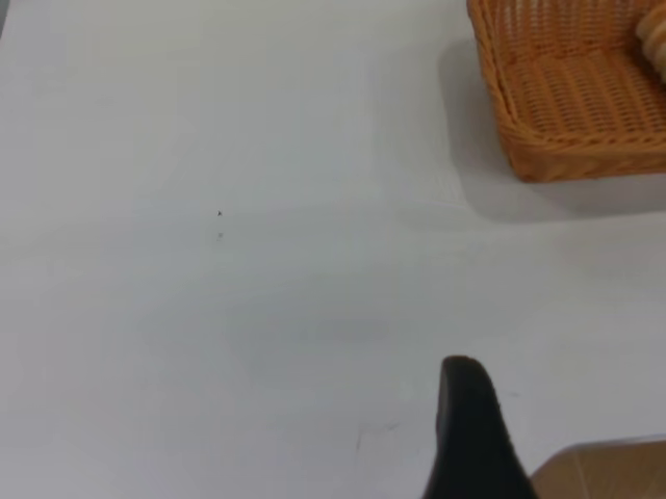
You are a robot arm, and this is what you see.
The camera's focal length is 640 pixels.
pixel (170, 172) camera distance: 53.1 cm
pixel (99, 274)–pixel (230, 268) distance: 9.9 cm
Distance (pixel (512, 123), pixel (170, 172)): 27.6 cm
distance from camera to pixel (510, 77): 56.4 cm
pixel (512, 123) depth estimate: 43.2 cm
pixel (230, 268) depth (from camera): 48.8 cm
